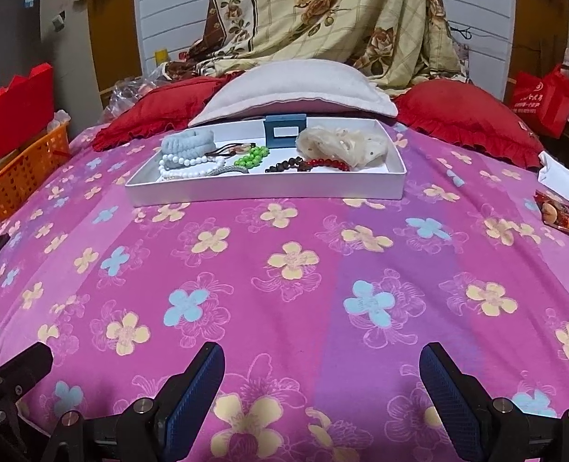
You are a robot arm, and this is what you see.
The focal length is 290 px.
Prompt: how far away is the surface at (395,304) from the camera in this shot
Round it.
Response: approx. 19 cm

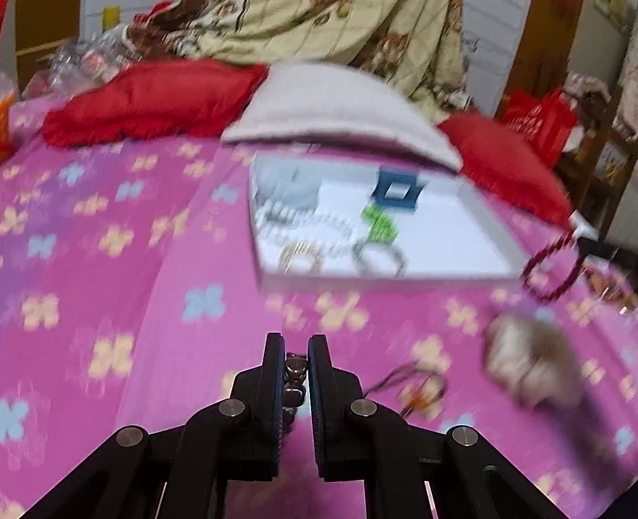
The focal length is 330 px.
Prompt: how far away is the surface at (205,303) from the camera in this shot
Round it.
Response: approx. 26 cm

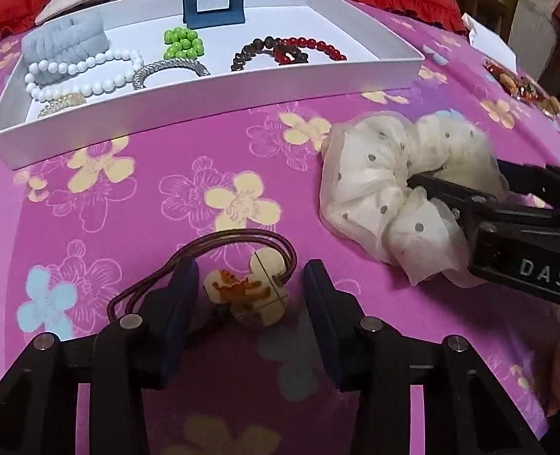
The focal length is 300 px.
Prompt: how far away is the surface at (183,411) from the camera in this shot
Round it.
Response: approx. 10 cm

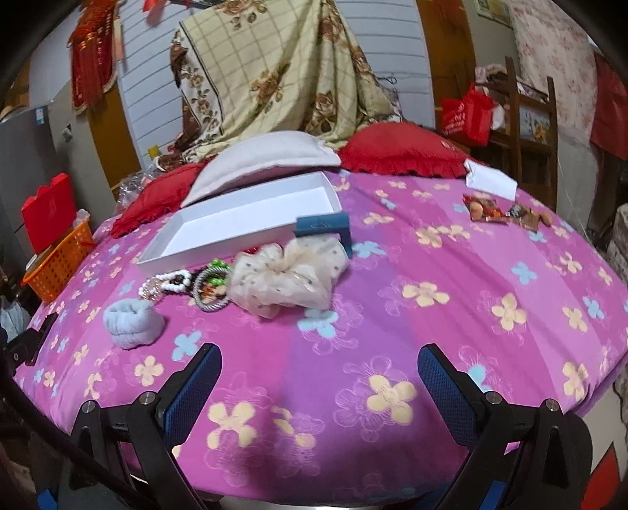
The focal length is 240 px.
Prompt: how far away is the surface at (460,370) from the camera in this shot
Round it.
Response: approx. 15 cm

